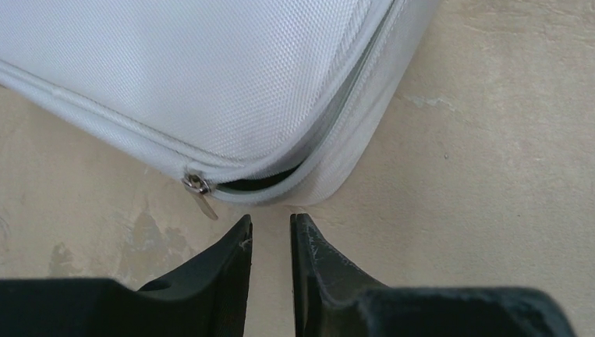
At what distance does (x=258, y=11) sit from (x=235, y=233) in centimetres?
8.5

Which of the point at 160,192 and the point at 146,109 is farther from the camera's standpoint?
the point at 160,192

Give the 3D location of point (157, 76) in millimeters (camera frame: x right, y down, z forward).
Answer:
(-60, -40, 143)

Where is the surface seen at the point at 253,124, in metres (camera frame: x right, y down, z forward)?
(-0.017, -0.017, 0.128)

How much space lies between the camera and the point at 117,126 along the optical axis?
15.0cm

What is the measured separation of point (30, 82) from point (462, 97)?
0.231m

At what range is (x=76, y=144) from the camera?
269 mm

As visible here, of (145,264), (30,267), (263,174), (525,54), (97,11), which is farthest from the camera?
(30,267)

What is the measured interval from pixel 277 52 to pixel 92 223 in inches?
8.61

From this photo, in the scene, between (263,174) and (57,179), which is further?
(57,179)

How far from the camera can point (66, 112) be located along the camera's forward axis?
0.158 m

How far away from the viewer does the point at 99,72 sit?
153 millimetres

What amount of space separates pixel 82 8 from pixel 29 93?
0.050 m

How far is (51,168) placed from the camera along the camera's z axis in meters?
0.274

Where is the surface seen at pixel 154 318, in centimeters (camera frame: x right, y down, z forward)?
(-2.0, 2.1, 4.6)

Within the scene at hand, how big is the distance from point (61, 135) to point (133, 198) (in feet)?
0.302

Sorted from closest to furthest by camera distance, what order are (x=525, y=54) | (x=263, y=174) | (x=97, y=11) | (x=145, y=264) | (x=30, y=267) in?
(x=263, y=174), (x=97, y=11), (x=525, y=54), (x=145, y=264), (x=30, y=267)

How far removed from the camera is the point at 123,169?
25.4cm

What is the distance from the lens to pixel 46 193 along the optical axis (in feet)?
0.895

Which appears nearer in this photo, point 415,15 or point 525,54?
point 415,15

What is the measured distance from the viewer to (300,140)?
12.2 cm

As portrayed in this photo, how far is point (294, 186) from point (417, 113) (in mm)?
108

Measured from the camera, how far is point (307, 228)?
12.7 cm
